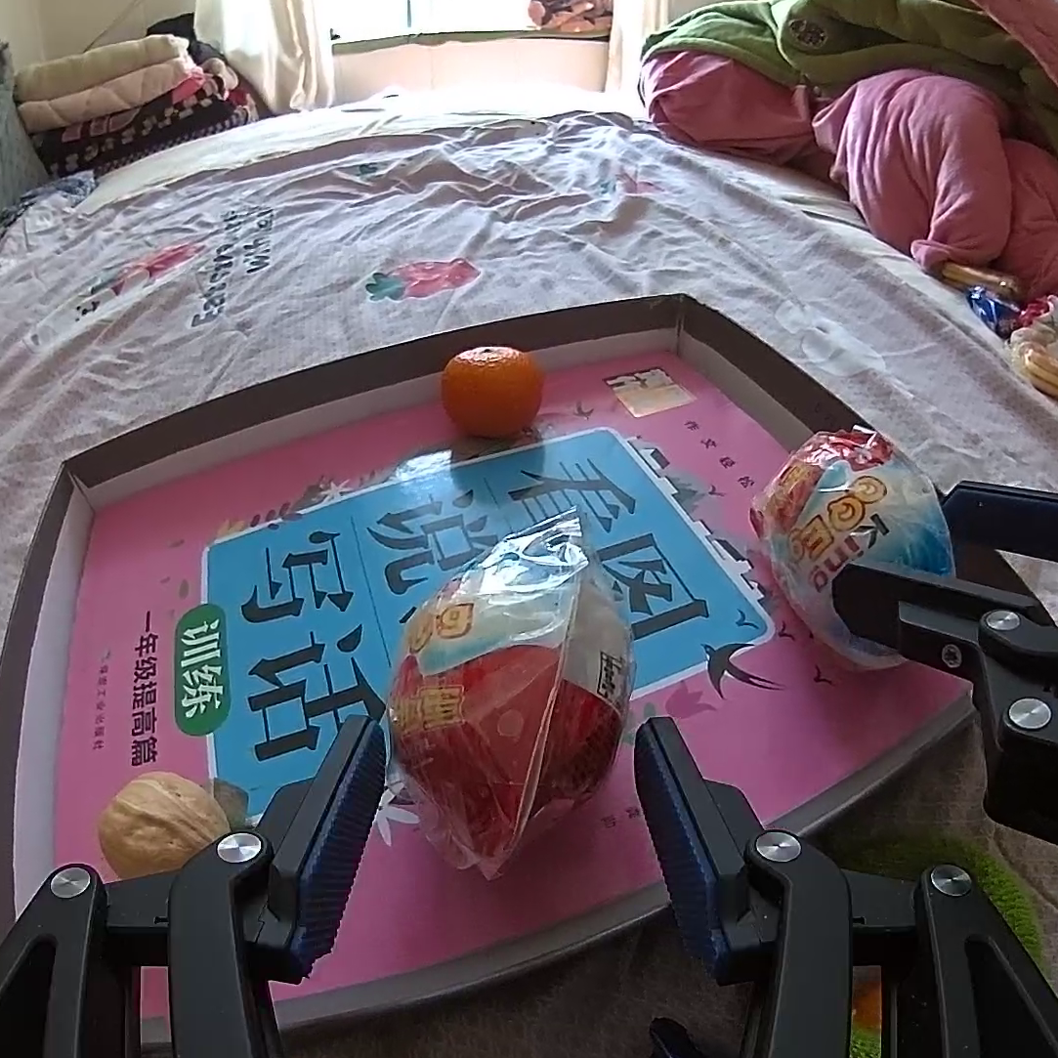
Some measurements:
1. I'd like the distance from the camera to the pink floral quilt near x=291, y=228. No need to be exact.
43 centimeters
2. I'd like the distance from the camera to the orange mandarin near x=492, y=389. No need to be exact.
22 centimeters
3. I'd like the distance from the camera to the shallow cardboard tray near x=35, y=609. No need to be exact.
16 centimeters
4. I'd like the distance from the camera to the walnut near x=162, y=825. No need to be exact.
11 centimeters
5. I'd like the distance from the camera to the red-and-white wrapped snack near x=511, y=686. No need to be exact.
10 centimeters
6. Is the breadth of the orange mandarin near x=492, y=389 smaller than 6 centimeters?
yes
